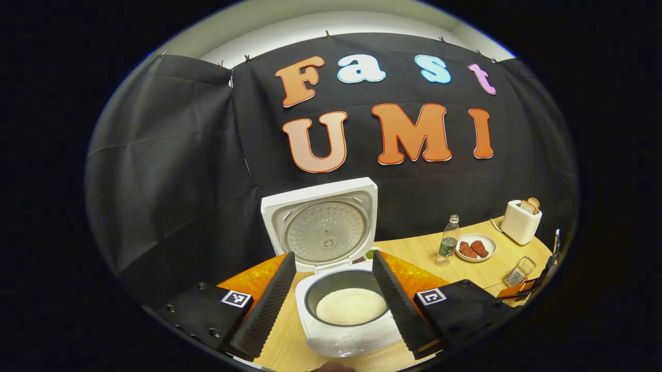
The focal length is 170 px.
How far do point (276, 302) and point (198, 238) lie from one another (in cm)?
66.8

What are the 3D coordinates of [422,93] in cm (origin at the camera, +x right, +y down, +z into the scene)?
(41.3, -49.1, 54.7)

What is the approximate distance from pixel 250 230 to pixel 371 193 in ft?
2.61

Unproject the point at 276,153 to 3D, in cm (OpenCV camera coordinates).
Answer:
(-30.9, -22.7, 88.4)

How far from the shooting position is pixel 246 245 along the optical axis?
2.568 feet

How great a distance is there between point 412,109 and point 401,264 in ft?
2.39

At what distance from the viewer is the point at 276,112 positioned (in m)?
0.78

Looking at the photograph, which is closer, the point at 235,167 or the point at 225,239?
the point at 225,239

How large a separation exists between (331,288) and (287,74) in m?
1.10

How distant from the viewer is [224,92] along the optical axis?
0.73m

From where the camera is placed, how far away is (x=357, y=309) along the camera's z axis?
31.2 cm

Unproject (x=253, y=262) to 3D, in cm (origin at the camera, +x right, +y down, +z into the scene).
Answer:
(-45.1, 48.7, 78.8)

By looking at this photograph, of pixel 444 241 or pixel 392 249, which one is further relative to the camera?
pixel 392 249

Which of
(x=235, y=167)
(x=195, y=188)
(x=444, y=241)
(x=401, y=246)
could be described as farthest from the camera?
(x=235, y=167)

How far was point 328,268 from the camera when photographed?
1.303ft

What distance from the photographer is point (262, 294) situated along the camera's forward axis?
0.07 meters

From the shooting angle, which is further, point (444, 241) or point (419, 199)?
point (419, 199)

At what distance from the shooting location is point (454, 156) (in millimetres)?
591

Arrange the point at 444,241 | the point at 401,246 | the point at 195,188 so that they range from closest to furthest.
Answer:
the point at 444,241
the point at 195,188
the point at 401,246

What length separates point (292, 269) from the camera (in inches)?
5.31

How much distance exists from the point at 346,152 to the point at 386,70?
20.17 inches

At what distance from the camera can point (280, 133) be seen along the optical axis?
83.2 centimetres

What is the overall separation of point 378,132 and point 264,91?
0.72 m
